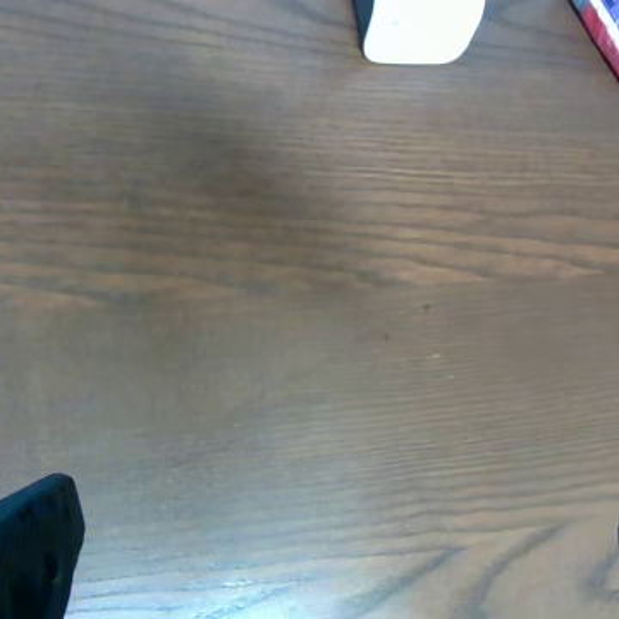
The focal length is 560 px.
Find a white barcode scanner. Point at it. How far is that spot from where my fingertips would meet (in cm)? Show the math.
Where the fingertips would meet: pixel (343, 508), depth ≈ 9.5 cm
White barcode scanner: pixel (415, 31), depth ≈ 42.1 cm
Ahead = object depth - fingertip depth = 42.1 - 9.5 = 32.6 cm
Right of the fingertips ≈ 5.1 cm
Down from the fingertips ≈ -24.5 cm
Straight-line distance = √(ahead² + right² + down²) = √(32.6² + 5.1² + (-24.5)²) = 41.1 cm
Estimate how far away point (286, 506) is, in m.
0.345
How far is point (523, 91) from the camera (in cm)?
48.1
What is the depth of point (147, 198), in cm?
37.0
